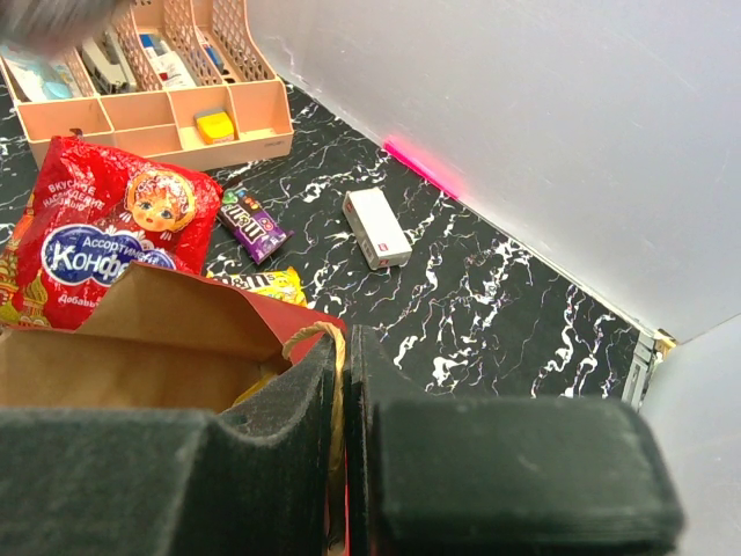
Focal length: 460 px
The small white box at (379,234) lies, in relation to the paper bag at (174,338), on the right side of it in the image.
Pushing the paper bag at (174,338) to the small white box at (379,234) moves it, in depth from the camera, farther
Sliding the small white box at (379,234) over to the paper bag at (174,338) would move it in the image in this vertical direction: down.
